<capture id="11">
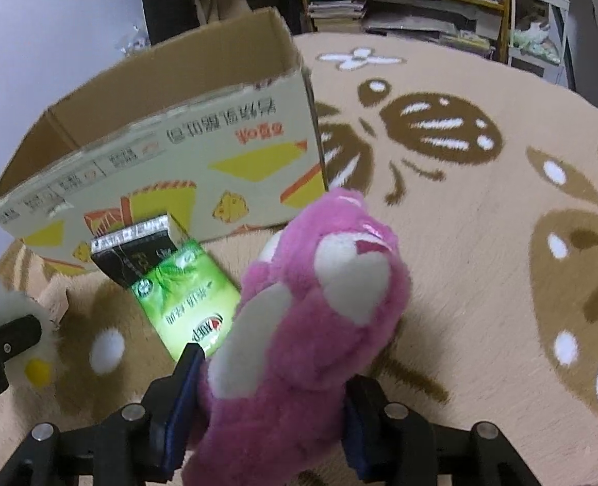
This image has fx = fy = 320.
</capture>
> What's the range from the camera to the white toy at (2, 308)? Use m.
roughly 0.12 m
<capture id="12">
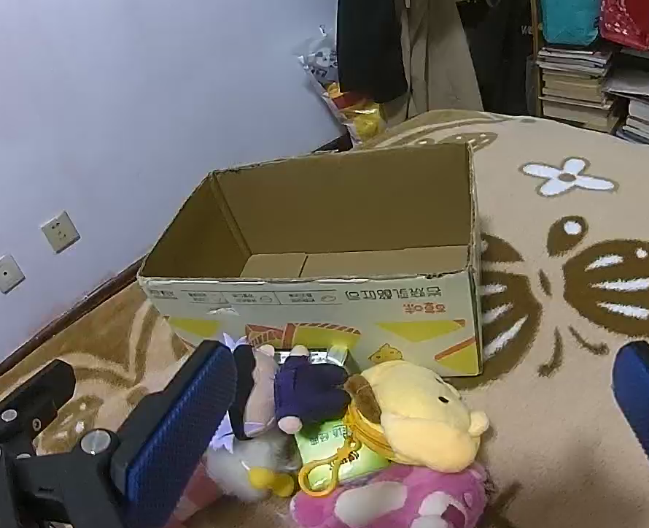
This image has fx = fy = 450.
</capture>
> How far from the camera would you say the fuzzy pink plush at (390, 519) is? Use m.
roughly 0.21 m
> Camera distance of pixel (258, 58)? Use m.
roughly 1.20 m
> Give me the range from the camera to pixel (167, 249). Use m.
roughly 0.36 m
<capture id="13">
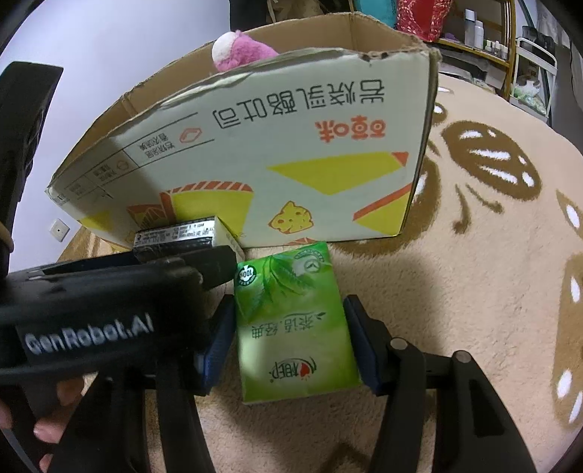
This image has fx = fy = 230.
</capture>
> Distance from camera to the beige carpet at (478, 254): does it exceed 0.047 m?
yes
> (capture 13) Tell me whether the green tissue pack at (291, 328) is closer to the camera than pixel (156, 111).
no
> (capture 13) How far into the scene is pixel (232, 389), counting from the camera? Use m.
roughly 0.11 m
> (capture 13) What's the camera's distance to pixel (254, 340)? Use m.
roughly 0.09 m
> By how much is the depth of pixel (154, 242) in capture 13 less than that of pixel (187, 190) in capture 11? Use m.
0.06 m
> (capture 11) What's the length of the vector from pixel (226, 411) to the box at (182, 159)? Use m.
roughly 0.13 m
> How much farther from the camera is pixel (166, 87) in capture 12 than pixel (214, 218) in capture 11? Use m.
0.89 m
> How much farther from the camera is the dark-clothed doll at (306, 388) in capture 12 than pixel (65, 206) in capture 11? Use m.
0.11 m
